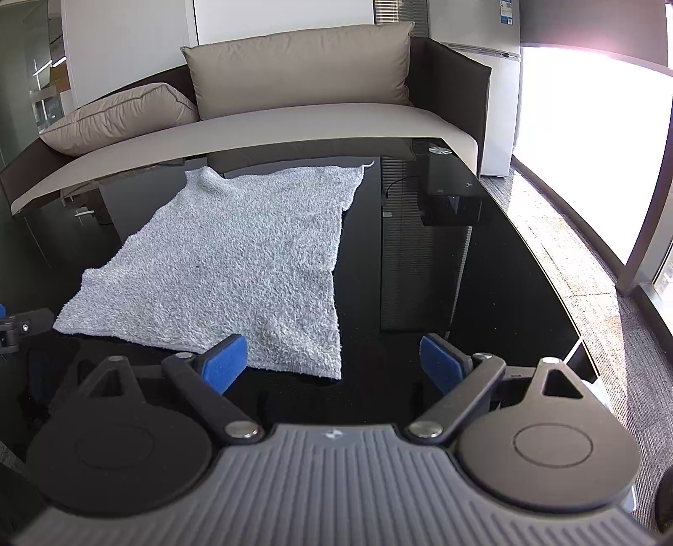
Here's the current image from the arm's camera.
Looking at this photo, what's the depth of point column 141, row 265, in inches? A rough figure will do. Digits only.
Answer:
10
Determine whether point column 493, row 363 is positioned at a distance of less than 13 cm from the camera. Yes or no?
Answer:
Yes
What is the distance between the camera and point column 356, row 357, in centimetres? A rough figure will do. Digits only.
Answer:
18
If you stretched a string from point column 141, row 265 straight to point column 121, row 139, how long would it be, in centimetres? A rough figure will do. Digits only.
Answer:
137
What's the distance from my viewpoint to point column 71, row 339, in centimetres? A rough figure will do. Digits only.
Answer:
20
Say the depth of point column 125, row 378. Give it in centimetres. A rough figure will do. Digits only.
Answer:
7
